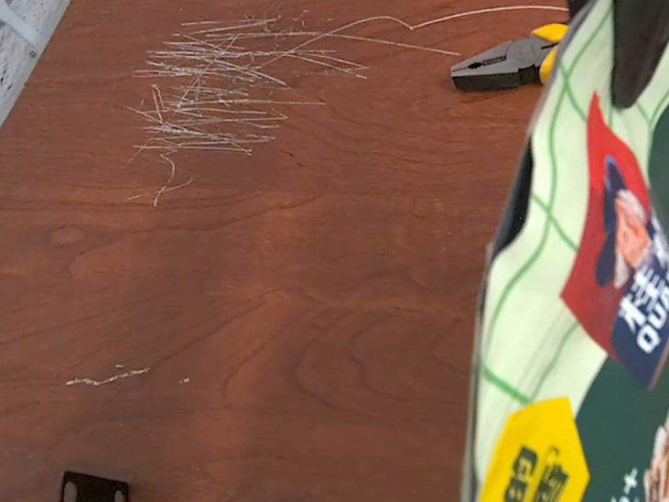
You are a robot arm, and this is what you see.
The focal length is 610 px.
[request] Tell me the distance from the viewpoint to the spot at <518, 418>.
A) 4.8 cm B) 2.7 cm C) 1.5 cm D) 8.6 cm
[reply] D)
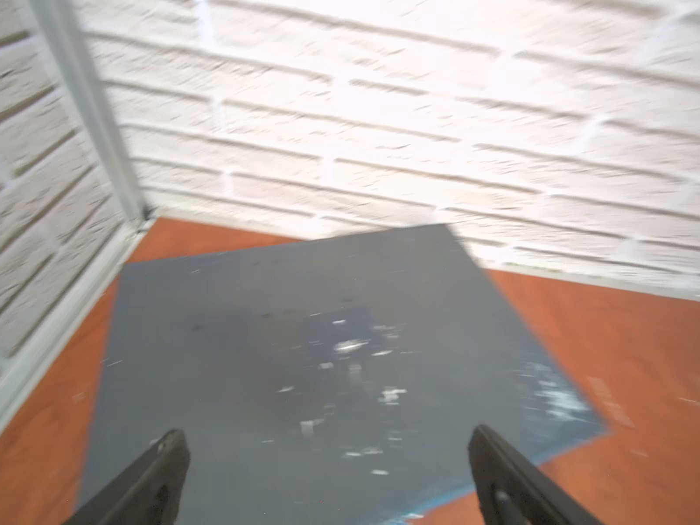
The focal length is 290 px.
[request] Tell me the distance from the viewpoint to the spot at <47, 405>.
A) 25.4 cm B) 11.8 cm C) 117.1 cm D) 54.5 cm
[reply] A)
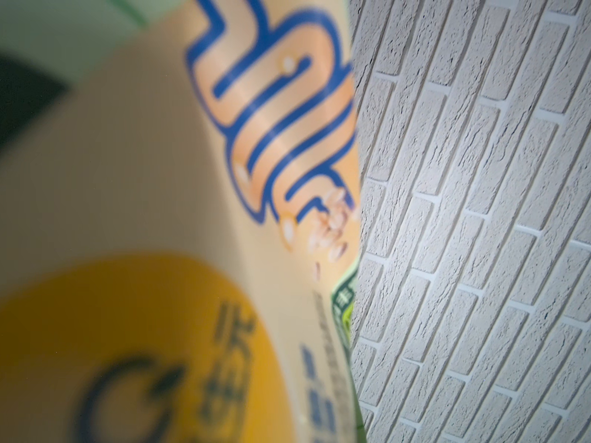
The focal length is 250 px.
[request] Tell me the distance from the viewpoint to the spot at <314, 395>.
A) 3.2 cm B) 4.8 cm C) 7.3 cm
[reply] C)
